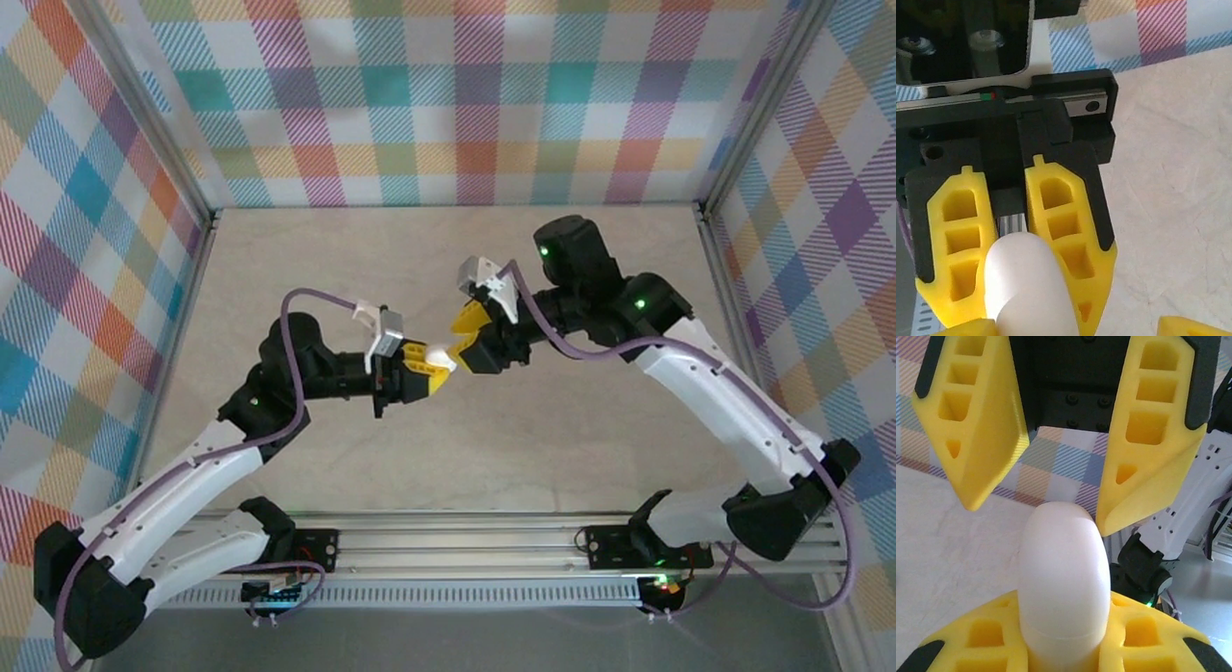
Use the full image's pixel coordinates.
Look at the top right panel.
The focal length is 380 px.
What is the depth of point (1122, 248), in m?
0.480
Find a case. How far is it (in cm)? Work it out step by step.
Location: (1034, 314)
Opposite edges: (997, 327), (1071, 303)
Apparent size = sqrt((1071 - 997)**2 + (327 - 303)**2) = 78 px
Actual size ~ 1.9 cm
Depth = focal length * actual size / apparent size = 380 * 1.9 / 78 = 9.3 cm
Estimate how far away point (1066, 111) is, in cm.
13.9
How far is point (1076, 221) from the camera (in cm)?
12.7
